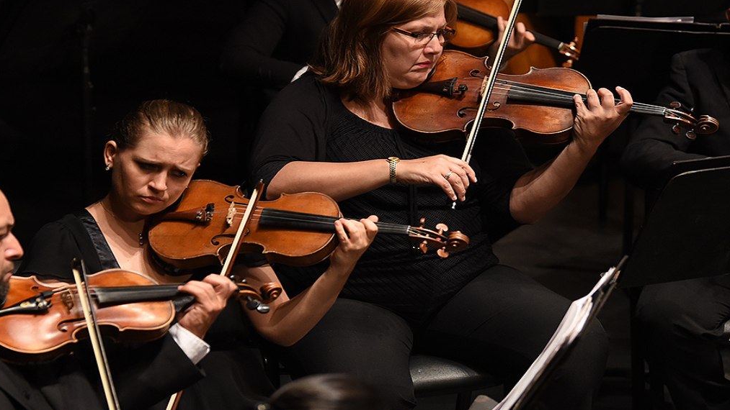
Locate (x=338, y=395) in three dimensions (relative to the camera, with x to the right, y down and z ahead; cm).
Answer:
(-3, 25, 349)

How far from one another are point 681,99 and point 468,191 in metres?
0.79

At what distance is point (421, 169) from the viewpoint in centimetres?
592

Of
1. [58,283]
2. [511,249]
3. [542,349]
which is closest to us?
[58,283]

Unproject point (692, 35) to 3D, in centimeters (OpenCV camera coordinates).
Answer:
(87, -45, 714)

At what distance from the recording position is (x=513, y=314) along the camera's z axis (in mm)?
6034

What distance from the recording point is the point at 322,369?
569 cm

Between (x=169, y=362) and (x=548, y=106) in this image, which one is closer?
(x=169, y=362)

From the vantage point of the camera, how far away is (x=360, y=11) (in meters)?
6.28

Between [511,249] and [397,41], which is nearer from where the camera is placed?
[397,41]

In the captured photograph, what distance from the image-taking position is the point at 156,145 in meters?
5.57

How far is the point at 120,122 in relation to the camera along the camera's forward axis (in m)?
5.75

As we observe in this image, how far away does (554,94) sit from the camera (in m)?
6.28

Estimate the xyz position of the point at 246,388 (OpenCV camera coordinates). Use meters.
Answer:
(-0.25, 0.39, 5.74)

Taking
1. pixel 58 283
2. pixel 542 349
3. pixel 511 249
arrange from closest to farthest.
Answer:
1. pixel 58 283
2. pixel 542 349
3. pixel 511 249

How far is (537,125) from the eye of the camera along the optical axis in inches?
247

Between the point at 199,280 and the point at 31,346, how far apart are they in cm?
81

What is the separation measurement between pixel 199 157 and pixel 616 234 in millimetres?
4524

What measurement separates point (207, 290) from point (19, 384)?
578 mm

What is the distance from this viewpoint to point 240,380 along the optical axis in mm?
5731

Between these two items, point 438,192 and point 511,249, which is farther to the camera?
point 511,249

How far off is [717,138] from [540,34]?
2183 mm

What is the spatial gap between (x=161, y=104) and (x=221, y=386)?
2.04ft
